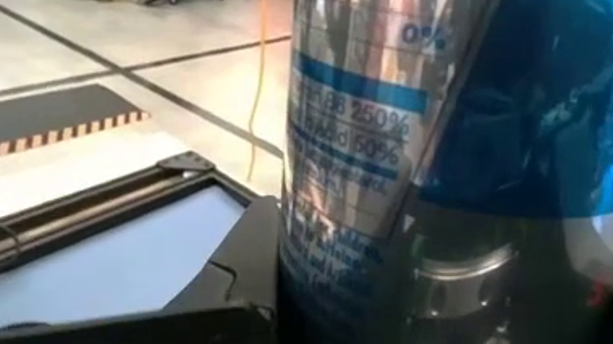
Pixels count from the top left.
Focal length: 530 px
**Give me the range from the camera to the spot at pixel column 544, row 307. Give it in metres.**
0.067 metres

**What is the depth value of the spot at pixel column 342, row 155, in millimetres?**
72 millimetres

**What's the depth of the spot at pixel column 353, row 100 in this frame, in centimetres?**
6.9 centimetres

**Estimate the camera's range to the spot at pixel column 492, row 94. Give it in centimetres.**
6.1 centimetres

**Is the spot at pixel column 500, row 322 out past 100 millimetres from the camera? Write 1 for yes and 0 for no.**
0

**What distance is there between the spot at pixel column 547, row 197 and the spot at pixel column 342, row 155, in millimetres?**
28 millimetres

